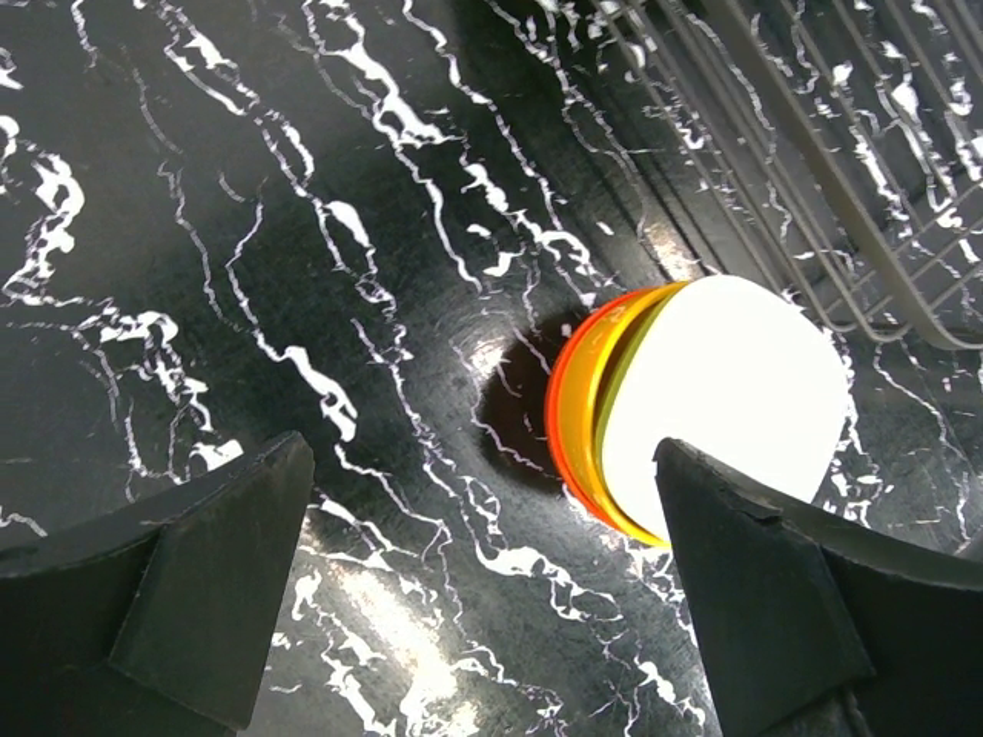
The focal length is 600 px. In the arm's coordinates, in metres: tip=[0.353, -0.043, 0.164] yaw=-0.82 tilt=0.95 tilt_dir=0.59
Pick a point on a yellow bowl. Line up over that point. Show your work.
Yellow bowl: pixel (575, 387)
Where the gripper would land: (421, 431)
Offset right in the picture ≈ 0.053 m
Offset up in the picture ≈ 0.020 m
Picture right, in the arm's axes = (cos(yaw), sin(yaw)) = (cos(-0.82), sin(-0.82)) = (0.682, -0.731)
Picture up, in the arm's axes = (-sin(yaw), cos(yaw)) = (0.731, 0.682)
Move = offset right * picture right + offset up * picture up = 0.053 * (0.682, -0.731) + 0.020 * (0.731, 0.682) = (0.051, -0.025) m
Target = tip + move = (0.353, -0.043) + (0.051, -0.025) = (0.404, -0.068) m
Distance to move = sqrt(0.051^2 + (-0.025)^2) = 0.057 m
Lined up already (within 0.02 m)? 0.057 >= 0.02, so no
